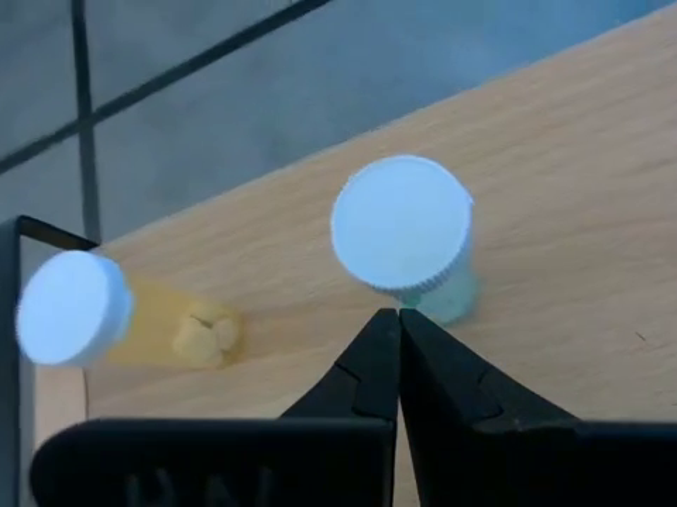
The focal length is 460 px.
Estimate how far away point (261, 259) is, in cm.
14.6
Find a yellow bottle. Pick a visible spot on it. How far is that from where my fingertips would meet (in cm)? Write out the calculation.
Where the fingertips would meet: at (394, 338), depth: about 11.0 cm
Yellow bottle: at (96, 311), depth: about 9.4 cm
Forward = object depth - fingertip depth = 9.4 - 11.0 = -1.6 cm
Right of the fingertips: about -6.3 cm
Down from the fingertips: about -0.8 cm
Total distance = sqrt(forward^2 + right^2 + down^2) = sqrt((-1.6)^2 + (-6.3)^2 + (-0.8)^2) = 6.5 cm
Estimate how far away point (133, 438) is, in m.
0.034
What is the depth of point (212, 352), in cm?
13.4
